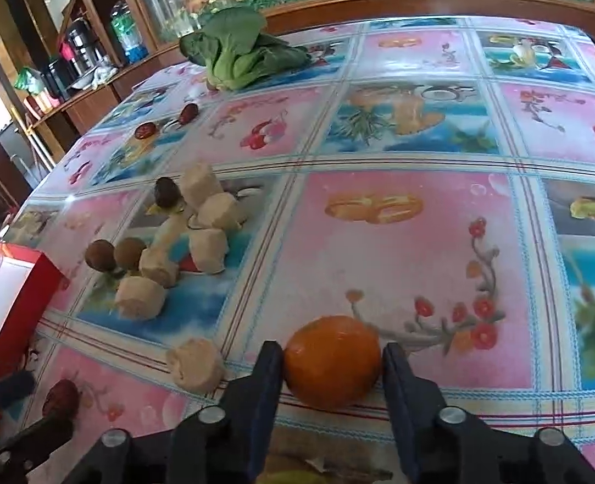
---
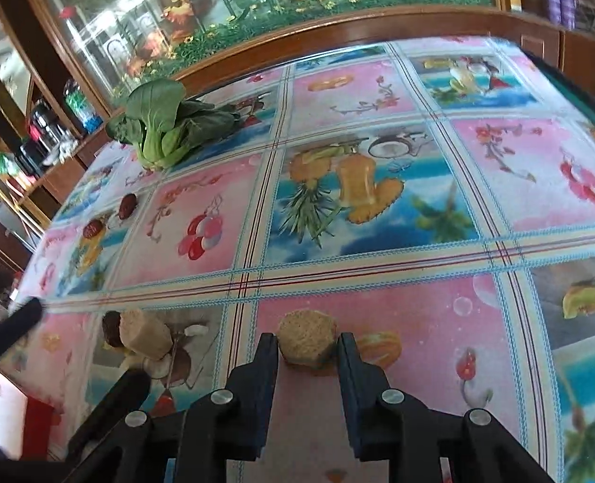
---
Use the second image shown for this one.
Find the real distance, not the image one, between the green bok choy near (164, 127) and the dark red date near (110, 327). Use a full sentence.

As the crow flies, the green bok choy near (164, 127) to the dark red date near (110, 327) is 8.3 inches.

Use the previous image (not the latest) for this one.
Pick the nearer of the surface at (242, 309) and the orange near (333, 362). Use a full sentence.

When the surface at (242, 309) and the orange near (333, 362) are compared by distance to the camera, the closer is the orange near (333, 362).

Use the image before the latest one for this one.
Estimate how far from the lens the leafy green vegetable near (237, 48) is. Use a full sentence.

Measured from the camera, the leafy green vegetable near (237, 48) is 13.5 inches away.

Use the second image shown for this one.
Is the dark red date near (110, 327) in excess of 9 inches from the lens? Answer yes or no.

no

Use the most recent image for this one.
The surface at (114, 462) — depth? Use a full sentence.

The surface at (114, 462) appears at a camera distance of 1.8 inches.

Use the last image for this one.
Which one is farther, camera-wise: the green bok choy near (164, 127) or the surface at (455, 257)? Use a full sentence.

Of the green bok choy near (164, 127) and the surface at (455, 257), the one sitting further away is the green bok choy near (164, 127).

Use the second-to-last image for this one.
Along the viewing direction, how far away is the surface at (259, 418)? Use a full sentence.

The image puts the surface at (259, 418) at a depth of 3.1 inches.

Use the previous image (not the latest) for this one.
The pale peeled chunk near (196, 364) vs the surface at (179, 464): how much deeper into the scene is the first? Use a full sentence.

The extra depth of the pale peeled chunk near (196, 364) over the surface at (179, 464) is 3.0 inches.

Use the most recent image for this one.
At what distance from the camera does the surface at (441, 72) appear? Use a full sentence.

Looking through the camera, the surface at (441, 72) is about 10.2 inches away.

